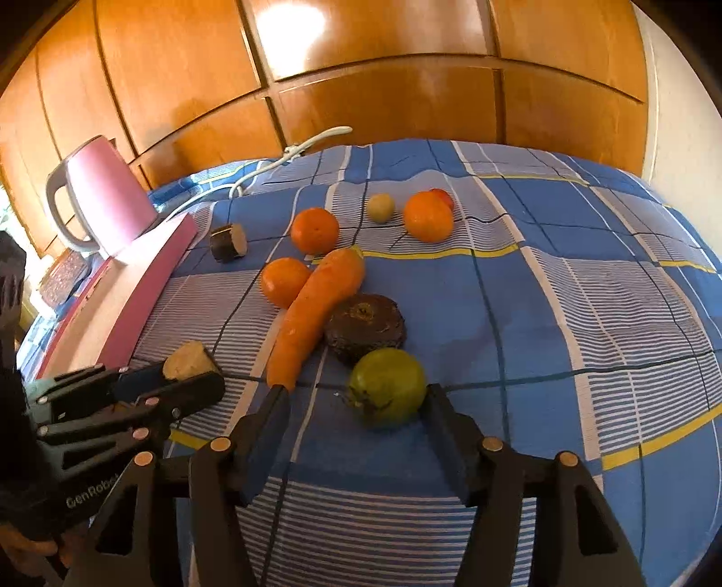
Compute the depth of the spot at (581,264) in camera coordinates. Roughly is fine. Reply in plain English.
=> The depth is 0.16 meters.
Compute the depth of the red fruit at (443,197) in camera coordinates. Roughly is fine. Reply in plain English.
=> The depth is 0.20 meters.
Compute the depth of the carrot at (316,316) in camera coordinates. Roughly is fine. Reply in plain English.
=> The depth is 0.15 meters.
Compute the depth of the dark round fruit at (366,328) in camera coordinates. Roughly is fine. Reply in plain English.
=> The depth is 0.13 meters.
Compute the depth of the small yellowish fruit at (380,208) in camera coordinates. Roughly is fine. Reply in plain English.
=> The depth is 0.23 meters.
Compute the depth of the spot at (309,134) in camera coordinates. Roughly is fine. Reply in plain English.
=> The depth is 0.41 meters.
i need the depth for the green fruit at (388,391)
Roughly is fine. Reply in plain English.
=> 0.10 meters from the camera.
